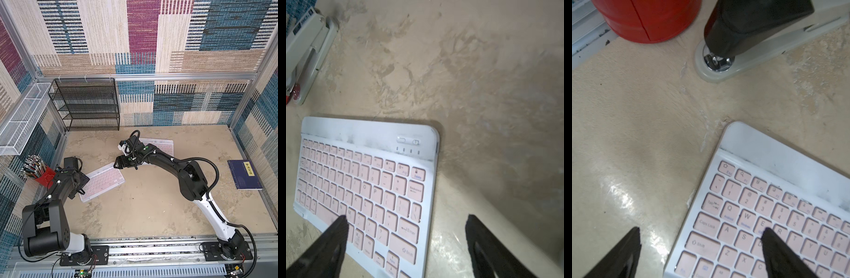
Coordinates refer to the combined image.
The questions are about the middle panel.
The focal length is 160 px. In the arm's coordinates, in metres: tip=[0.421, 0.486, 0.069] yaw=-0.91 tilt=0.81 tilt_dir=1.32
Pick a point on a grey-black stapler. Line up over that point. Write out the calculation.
Grey-black stapler: at (300, 55)
Where the gripper would land: (437, 208)
Gap right in the image ≈ -0.201 m
Gap up in the image ≈ 0.185 m
Image right, in the arm's axes = (cos(yaw), sin(yaw)) = (cos(-0.91), sin(-0.91)) = (0.614, -0.790)
Image up, in the arm's axes = (-sin(yaw), cos(yaw)) = (0.790, 0.614)
Move = gap right * image right + gap up * image up = -0.201 * (0.614, -0.790) + 0.185 * (0.790, 0.614) = (0.023, 0.272) m
New position = tip + move = (0.421, 0.486) + (0.023, 0.272) = (0.444, 0.758) m
Distance to move = sqrt(0.023^2 + 0.272^2) = 0.273 m
Lined up to begin with (within 0.02 m)? 0.273 >= 0.02, so no
